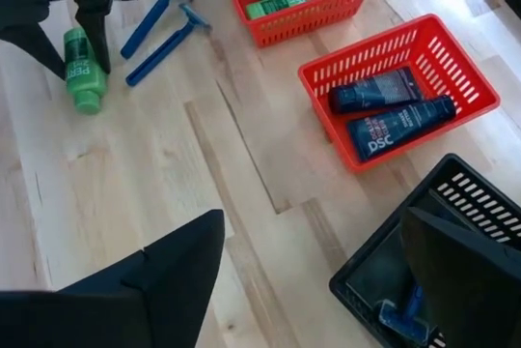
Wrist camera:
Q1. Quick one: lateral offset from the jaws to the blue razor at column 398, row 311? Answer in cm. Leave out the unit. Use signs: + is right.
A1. 8.4

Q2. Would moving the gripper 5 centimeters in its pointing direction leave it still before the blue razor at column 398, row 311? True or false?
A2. true

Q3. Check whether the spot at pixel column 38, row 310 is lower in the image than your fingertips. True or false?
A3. true

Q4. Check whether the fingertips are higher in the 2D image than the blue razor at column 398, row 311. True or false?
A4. true

